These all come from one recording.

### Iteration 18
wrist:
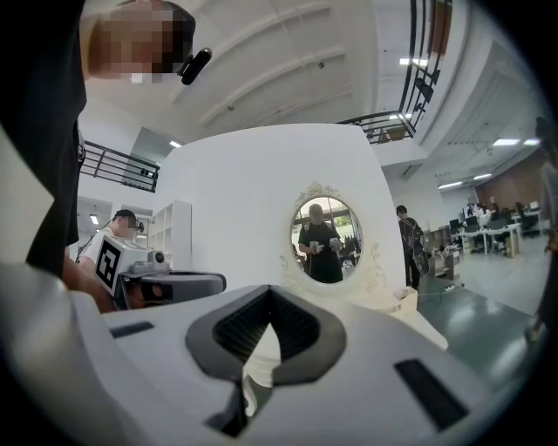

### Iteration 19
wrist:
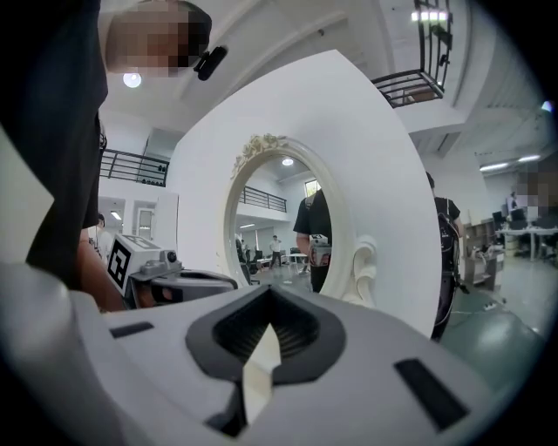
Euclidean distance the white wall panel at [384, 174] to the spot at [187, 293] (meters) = 0.42
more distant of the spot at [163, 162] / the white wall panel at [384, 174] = spot at [163, 162]
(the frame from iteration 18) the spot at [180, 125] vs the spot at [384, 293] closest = spot at [384, 293]
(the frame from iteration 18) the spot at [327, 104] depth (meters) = 3.47
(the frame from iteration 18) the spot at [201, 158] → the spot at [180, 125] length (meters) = 3.54
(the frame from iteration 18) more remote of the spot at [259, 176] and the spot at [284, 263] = spot at [259, 176]
